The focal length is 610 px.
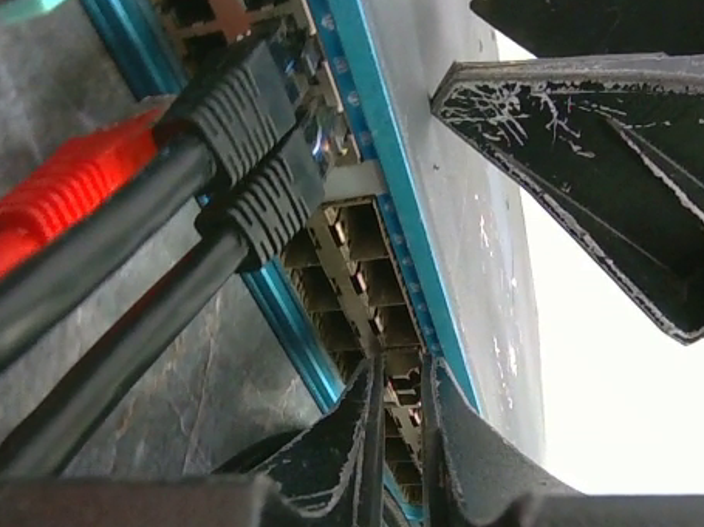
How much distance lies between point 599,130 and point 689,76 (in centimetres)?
2.0

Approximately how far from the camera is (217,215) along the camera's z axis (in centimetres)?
8.9

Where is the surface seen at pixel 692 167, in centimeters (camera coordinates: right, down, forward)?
(7.2, -2.0, 12.2)

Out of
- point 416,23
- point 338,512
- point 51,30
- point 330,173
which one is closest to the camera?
point 338,512

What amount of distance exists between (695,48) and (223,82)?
14.5 centimetres

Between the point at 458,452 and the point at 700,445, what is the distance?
0.756 metres

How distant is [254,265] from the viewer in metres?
0.093

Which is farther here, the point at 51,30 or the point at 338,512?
the point at 51,30

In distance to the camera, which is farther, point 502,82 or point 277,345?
point 277,345

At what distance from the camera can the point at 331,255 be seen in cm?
13.9

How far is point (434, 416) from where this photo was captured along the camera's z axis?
0.348 ft

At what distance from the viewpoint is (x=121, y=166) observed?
8.3cm

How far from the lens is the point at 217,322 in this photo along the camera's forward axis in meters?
0.128

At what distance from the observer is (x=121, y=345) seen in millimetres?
73

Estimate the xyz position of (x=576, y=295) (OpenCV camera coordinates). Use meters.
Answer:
(0.259, 0.037, 0.678)

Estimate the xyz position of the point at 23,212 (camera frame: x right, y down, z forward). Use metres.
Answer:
(-0.038, -0.006, 0.074)

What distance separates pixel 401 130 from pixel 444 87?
2.6 centimetres

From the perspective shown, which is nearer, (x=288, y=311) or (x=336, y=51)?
(x=336, y=51)

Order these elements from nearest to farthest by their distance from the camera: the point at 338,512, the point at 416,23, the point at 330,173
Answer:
the point at 338,512 → the point at 330,173 → the point at 416,23

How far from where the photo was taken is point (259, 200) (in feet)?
0.303

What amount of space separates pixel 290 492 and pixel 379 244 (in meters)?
0.073

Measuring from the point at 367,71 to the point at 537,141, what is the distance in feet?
0.154

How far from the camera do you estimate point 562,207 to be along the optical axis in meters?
0.139
